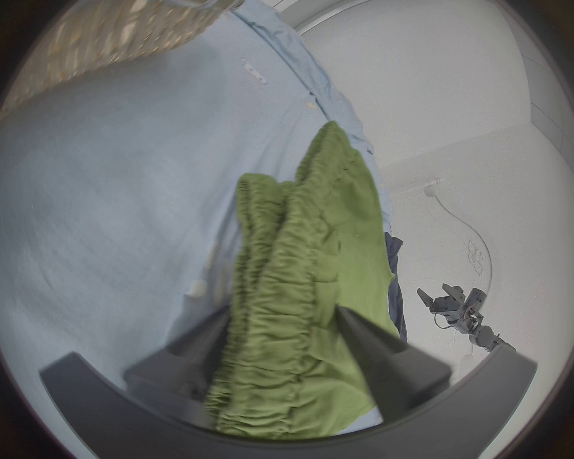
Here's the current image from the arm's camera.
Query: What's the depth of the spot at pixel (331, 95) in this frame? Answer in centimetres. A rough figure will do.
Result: Around 39 centimetres.
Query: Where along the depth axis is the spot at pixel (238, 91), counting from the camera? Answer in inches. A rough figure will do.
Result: Approximately 5 inches.
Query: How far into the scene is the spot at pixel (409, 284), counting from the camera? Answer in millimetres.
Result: 786 millimetres, roughly.
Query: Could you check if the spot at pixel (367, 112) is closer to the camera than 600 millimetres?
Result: No.
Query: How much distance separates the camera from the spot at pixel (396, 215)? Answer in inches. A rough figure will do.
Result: I'd estimate 43 inches.
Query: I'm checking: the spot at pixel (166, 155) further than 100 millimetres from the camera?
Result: No.
